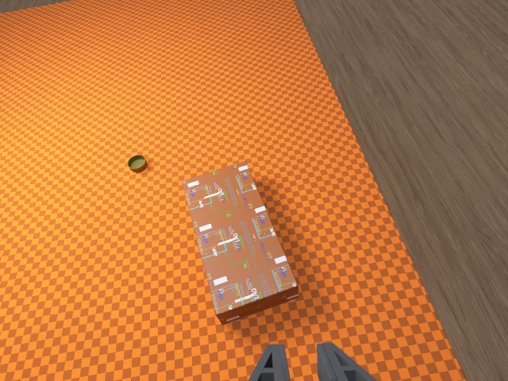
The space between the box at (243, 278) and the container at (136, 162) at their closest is 10.5 cm.
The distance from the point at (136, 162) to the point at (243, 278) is 31.4 cm.
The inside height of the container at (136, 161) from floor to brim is 1.0 cm.
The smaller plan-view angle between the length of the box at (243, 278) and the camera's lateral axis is 72 deg.
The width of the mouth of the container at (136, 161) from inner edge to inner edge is 3.0 cm.
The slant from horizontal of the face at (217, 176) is 0 deg.
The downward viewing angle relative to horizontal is 54 deg.
